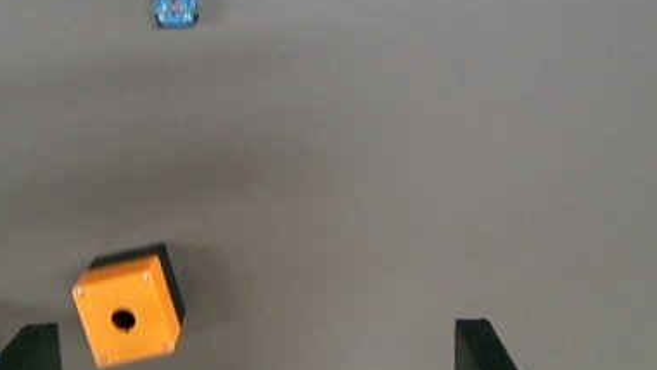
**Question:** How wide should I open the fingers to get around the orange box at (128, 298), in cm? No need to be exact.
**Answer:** 9 centimeters

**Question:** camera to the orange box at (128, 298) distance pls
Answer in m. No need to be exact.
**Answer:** 0.58 meters

